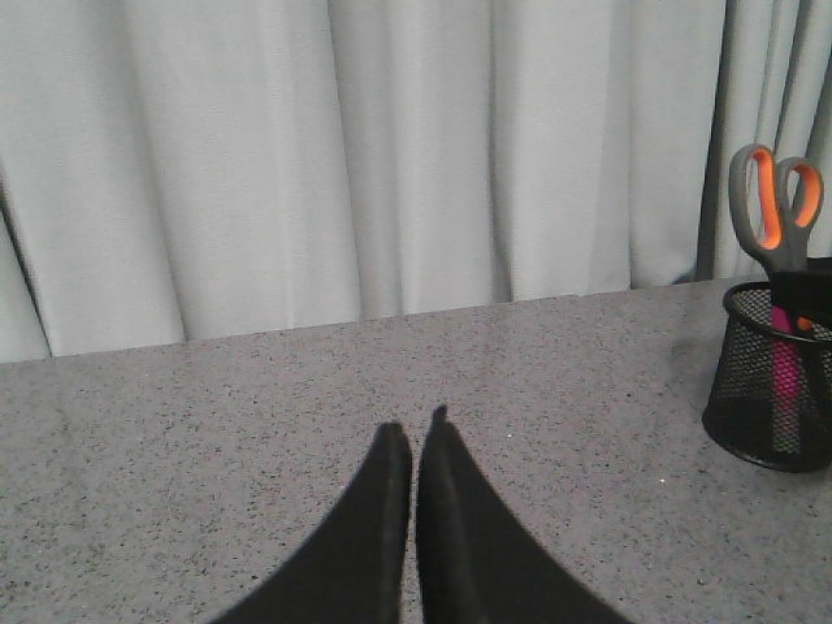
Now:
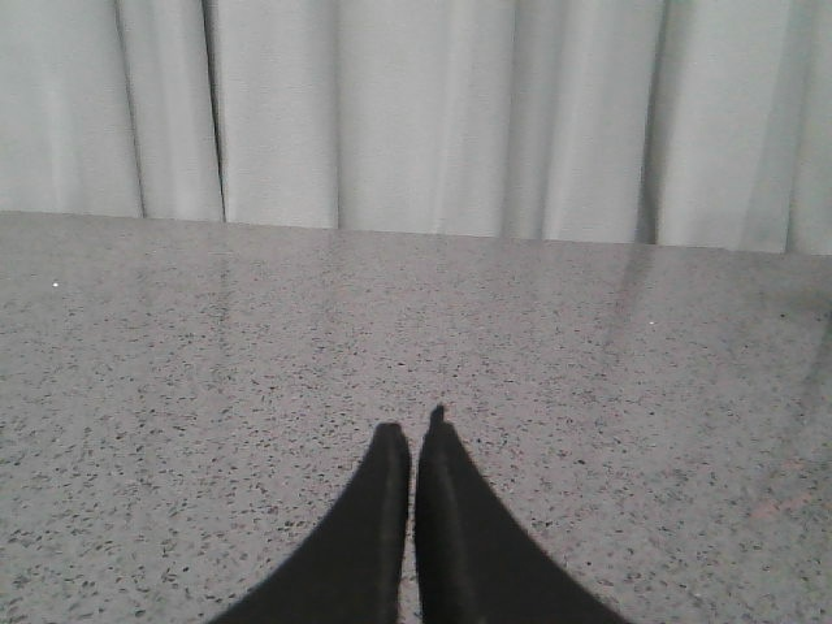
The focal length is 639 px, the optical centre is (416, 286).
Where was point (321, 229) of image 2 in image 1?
[165, 345]
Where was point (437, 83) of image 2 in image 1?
[267, 179]
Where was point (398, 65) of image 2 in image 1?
[221, 165]
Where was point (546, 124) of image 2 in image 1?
[389, 201]
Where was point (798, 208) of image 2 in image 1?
[638, 240]
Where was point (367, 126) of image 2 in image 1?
[198, 230]
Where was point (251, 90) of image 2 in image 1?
[53, 218]
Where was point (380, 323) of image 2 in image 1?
[233, 503]
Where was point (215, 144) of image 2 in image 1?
[22, 278]
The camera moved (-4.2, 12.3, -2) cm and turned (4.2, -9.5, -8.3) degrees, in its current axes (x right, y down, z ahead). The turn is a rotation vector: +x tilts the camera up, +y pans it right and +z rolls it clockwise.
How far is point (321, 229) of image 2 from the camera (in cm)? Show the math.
In image 1: (165, 345)
Lens distortion: small
With the camera's turn undone = (165, 345) rotated by (-4.2, 9.5, 8.3) degrees = (270, 360)
Disparity in y = 360 − 229 = 131 px
Pixels from centre = 360 − 286 = 74 px
Depth = (focal length × move down − pixels from centre × move ahead) / disparity = (639 × 12.3 − 74 × (-2)) / 131 = (7859.7 − (-148)) / 131 = 8007.7 / 131 = 61.1 cm
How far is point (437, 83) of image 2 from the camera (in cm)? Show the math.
In image 1: (267, 179)
Lens distortion: small
With the camera's turn undone = (267, 179) rotated by (-4.2, 9.5, 8.3) degrees = (389, 216)
Disparity in y = 216 − 83 = 133 px
Pixels from centre = 216 − 286 = -70 px
Depth = (focal length × move down − pixels from centre × move ahead) / disparity = (639 × 12.3 − (-70) × (-2)) / 133 = (7859.7 − 140) / 133 = 7719.7 / 133 = 58.0 cm
